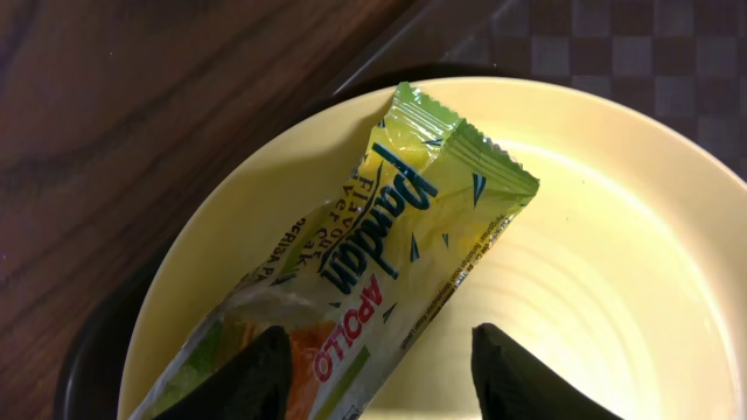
Input: Suppose a robot drags the yellow plate located at (608, 280) a little to the left. Relative to the image, is that away from the centre or toward the centre?
[a] away from the centre
[b] toward the centre
Output: b
Input: If the robot turned its wrist camera as little as possible so that the yellow plate located at (608, 280) just slipped out of view, would it turn right or left?
[a] right
[b] left
Output: b
